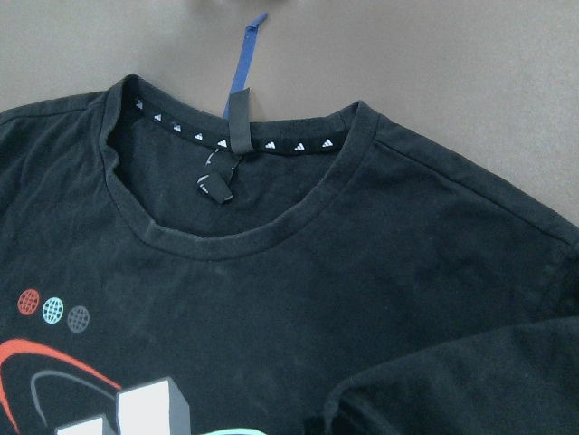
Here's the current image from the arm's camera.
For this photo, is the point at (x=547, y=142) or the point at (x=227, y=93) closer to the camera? the point at (x=547, y=142)
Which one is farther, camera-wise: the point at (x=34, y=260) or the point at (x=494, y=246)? the point at (x=34, y=260)
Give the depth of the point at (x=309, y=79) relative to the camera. around 0.295 meters
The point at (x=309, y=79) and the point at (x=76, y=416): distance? around 0.276 meters
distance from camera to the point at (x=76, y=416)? around 0.273 meters
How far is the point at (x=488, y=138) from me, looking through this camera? around 0.255 meters
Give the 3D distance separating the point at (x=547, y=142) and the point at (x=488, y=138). around 0.033 meters
